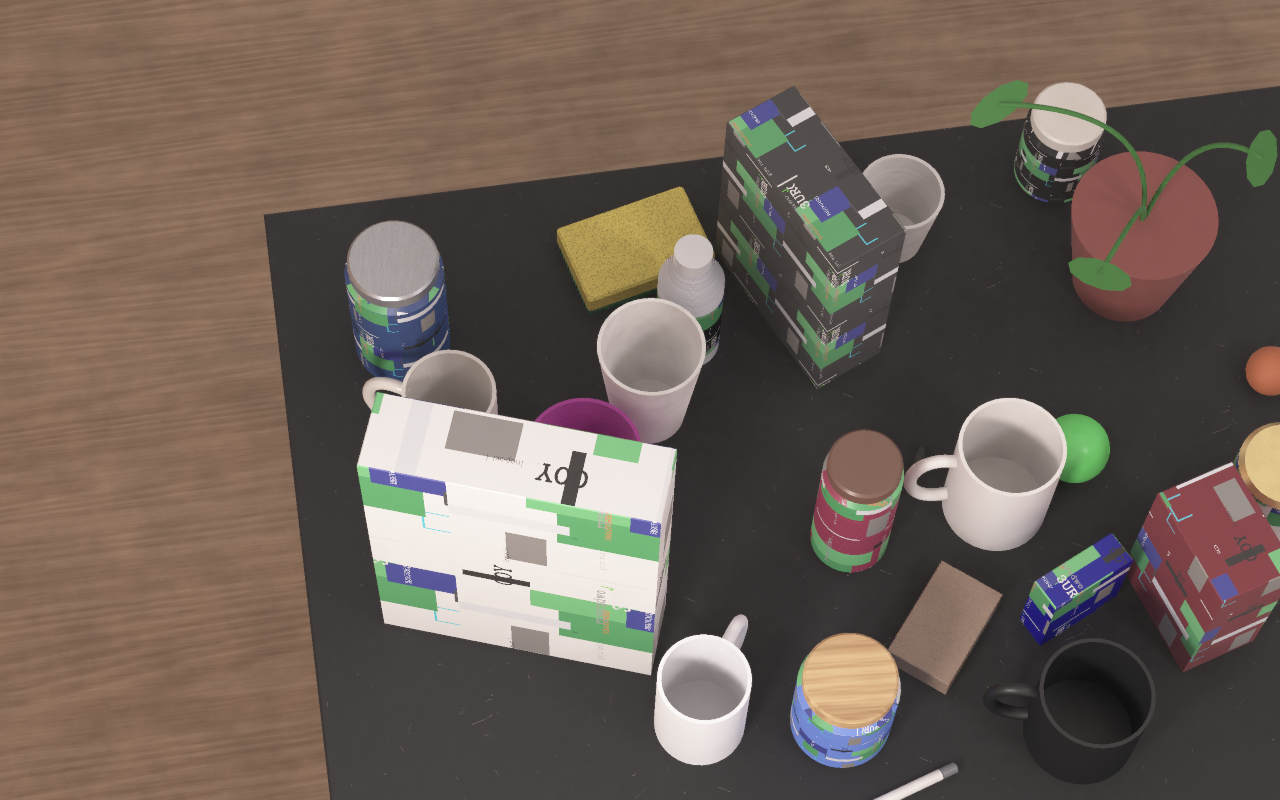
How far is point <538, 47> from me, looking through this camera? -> Roughly 10.5 ft.
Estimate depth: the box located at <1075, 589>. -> Approximately 6.8 ft.
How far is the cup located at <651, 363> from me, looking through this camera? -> 7.2 ft, roughly.
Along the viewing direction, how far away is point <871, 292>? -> 7.0 ft or so.
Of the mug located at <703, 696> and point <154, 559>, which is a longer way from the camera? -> Probably point <154, 559>.
